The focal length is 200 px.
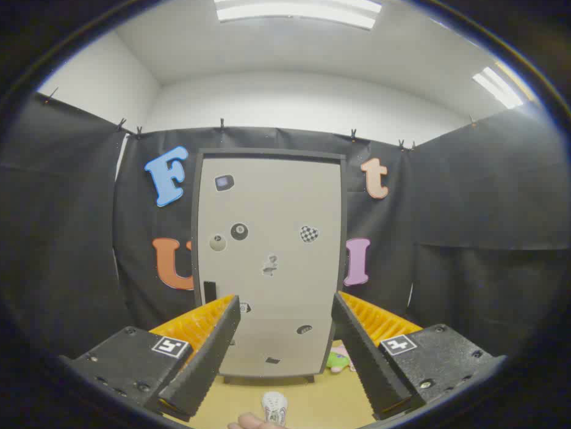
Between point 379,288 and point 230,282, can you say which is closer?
point 230,282

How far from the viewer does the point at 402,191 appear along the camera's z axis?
1172 millimetres

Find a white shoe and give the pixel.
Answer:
[274, 407]

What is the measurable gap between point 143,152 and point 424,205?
5.787ft

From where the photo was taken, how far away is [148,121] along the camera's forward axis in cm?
117.8

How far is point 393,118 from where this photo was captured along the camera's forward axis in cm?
129.7

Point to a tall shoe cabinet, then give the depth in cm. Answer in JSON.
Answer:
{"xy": [269, 265], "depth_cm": 43.2}

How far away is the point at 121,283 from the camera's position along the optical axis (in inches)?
31.54

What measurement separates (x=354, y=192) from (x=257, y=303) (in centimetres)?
96.0

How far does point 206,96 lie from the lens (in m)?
1.232

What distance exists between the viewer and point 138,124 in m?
1.088

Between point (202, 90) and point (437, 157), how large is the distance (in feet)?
5.884

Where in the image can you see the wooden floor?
(323,399)

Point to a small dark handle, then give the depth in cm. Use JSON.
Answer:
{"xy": [209, 291], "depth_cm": 40.4}

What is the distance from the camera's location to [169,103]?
1.212 m

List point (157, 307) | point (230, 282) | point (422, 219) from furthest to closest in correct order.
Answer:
point (422, 219), point (157, 307), point (230, 282)

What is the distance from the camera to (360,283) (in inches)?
43.27

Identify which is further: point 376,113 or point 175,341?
point 376,113

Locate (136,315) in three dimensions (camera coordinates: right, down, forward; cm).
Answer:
(-89.3, 67.9, 79.3)

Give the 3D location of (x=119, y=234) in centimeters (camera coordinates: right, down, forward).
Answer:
(-94.3, 11.8, 84.3)

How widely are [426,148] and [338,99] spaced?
78.6cm
